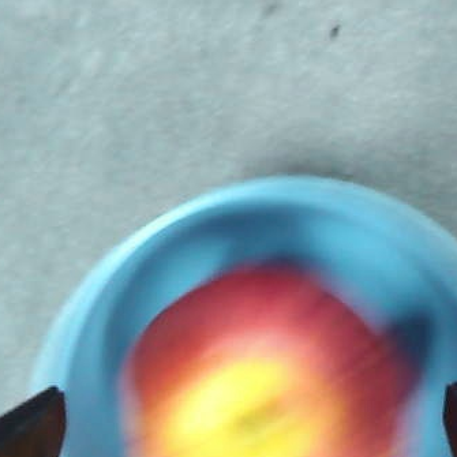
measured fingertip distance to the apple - 2.3 centimeters
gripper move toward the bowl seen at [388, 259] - Right: 3.8 centimeters / up: 0.6 centimeters / forward: 6.3 centimeters
